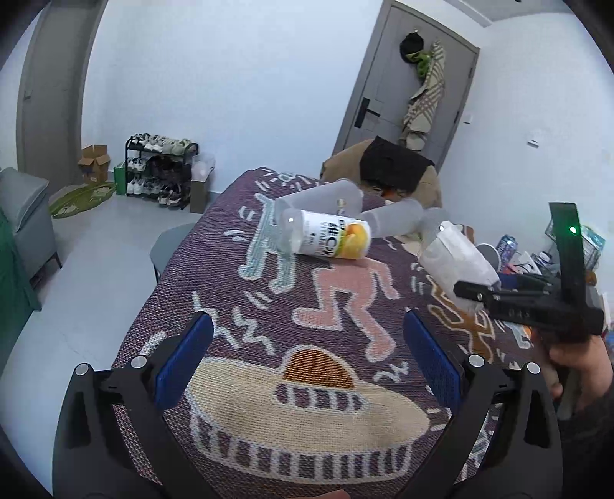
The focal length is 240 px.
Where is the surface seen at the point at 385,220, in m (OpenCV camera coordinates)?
(0.159, -0.051, 0.456)

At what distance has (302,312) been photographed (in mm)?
261

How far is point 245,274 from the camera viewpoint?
0.918 ft

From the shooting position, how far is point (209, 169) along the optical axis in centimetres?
167.8

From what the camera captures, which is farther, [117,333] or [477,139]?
[477,139]

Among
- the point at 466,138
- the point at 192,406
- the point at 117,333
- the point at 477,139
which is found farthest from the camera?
the point at 466,138

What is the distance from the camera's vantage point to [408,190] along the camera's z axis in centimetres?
97.0

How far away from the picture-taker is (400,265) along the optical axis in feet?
1.339

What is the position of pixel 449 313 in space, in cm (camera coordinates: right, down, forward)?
(23.5, 11.1, 32.7)

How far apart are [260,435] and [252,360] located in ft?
0.236

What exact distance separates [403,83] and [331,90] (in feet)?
1.823

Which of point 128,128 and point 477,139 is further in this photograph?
point 128,128

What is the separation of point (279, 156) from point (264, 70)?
0.691 metres

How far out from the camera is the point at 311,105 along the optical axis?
1489 millimetres

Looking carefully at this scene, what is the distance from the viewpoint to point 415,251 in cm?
47.0

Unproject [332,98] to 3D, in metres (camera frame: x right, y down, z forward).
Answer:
(0.184, -1.062, 1.454)

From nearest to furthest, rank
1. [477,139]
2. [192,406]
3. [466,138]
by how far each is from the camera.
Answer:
[192,406] → [477,139] → [466,138]

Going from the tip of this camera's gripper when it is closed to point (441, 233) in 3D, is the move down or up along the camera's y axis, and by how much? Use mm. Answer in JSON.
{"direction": "up", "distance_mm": 49}

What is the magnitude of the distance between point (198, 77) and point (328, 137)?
1141mm

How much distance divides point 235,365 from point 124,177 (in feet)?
7.039

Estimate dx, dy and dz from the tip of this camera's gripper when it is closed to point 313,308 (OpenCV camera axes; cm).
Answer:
(0.8, 3.8, 14.0)

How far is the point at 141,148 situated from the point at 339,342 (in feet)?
6.483

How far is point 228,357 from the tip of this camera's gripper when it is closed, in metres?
0.112

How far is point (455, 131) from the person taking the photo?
58.64 inches

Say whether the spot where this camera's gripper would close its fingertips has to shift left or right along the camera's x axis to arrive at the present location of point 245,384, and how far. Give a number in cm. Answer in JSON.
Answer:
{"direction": "left", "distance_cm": 5.2}

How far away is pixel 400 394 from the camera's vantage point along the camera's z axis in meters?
0.194

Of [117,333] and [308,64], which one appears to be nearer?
[117,333]
